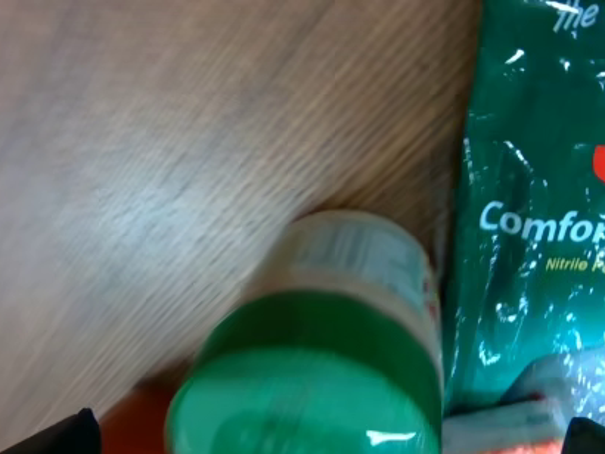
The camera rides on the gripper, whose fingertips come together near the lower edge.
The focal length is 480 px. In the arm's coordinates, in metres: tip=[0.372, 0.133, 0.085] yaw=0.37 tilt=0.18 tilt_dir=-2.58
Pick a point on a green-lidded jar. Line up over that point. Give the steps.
Green-lidded jar: pixel (303, 417)
Spot straight below the gripper: (338, 400)
Gap right in the picture ≈ -0.008 m
Gap up in the picture ≈ -0.004 m
Picture right, in the arm's axes = (cos(yaw), sin(yaw)) = (cos(0.37), sin(0.37)) = (0.932, 0.362)
Picture up, in the arm's axes = (-sin(yaw), cos(yaw)) = (-0.362, 0.932)
Move = gap right · picture right + gap up · picture up = -0.008 · (0.932, 0.362) + (-0.004) · (-0.362, 0.932) = (-0.006, -0.007) m
New position = tip + move = (0.372, 0.133) + (-0.006, -0.007) = (0.366, 0.126) m
Distance to move = √((-0.006)² + (-0.007)²) = 0.009 m
Lined up before moving (within 0.02 m)? 0.009 < 0.02, so yes
